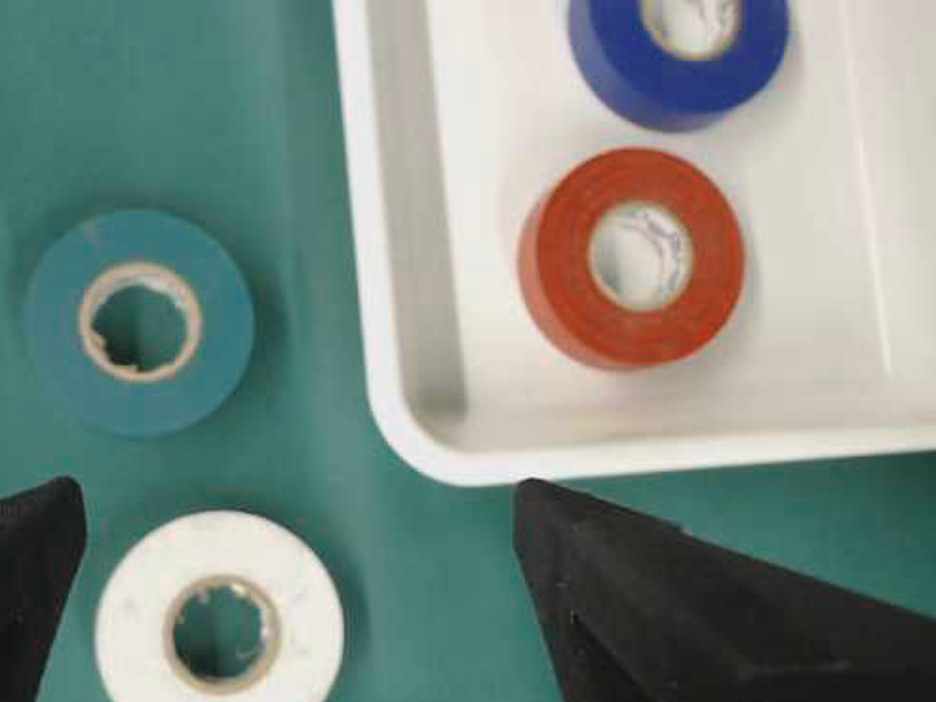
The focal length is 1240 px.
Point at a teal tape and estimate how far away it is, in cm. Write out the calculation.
Pixel: (113, 252)
Edges: (25, 324), (252, 324)
Size in pixels = 252 − 25 = 227 px
True size ≈ 6.9 cm
Depth = focal length × true size ÷ size in pixels = 1240 × 6.9 ÷ 227 = 37.7 cm
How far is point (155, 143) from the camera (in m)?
0.40
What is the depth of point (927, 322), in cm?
43.3
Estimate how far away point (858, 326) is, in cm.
43.6
